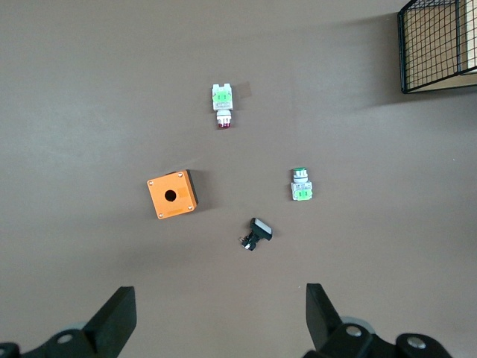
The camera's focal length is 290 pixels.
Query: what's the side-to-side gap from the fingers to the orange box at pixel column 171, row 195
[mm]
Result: 121 millimeters to the left
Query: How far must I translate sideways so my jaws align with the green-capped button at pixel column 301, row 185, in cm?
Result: 13.0 centimeters to the right
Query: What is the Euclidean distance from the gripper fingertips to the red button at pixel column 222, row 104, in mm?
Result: 444 millimeters
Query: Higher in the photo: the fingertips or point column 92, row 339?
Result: the fingertips
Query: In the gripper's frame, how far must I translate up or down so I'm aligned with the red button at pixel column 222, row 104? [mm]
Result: 176 millimeters up
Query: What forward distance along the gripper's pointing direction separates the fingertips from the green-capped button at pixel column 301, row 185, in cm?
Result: 41.4 centimeters
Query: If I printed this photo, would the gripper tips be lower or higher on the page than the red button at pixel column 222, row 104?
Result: lower
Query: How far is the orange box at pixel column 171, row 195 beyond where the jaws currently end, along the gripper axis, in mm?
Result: 379 millimeters
